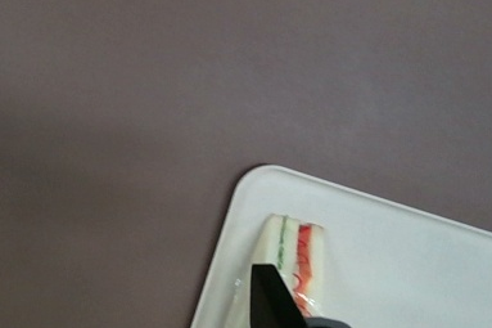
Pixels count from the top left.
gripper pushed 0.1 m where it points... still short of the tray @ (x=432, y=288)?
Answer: yep
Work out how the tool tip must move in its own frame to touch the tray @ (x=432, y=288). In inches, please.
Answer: 9.5 in right; 6.3 in down; 10.1 in forward
